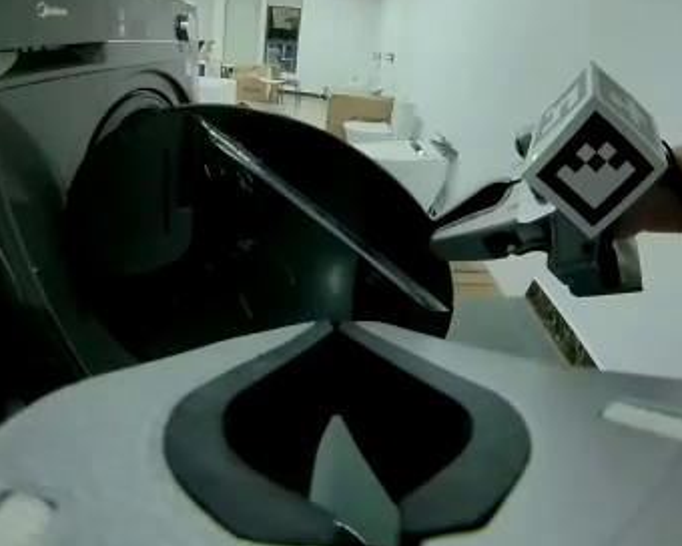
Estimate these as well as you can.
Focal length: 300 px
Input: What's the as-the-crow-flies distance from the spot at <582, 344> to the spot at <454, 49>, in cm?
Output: The straight-line distance between the spot at <582, 344> and the spot at <454, 49> is 193.8 centimetres.
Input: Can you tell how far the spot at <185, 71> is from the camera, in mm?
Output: Measured from the camera, the spot at <185, 71> is 529 millimetres away.
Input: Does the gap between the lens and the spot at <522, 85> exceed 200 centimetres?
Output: No.
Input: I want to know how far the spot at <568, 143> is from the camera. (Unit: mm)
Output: In camera coordinates, the spot at <568, 143> has a depth of 132 millimetres.
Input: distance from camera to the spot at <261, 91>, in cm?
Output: The z-distance from the camera to the spot at <261, 91> is 404.3 centimetres.
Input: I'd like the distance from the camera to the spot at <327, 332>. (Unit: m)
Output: The range from the camera to the spot at <327, 332> is 0.108 metres.
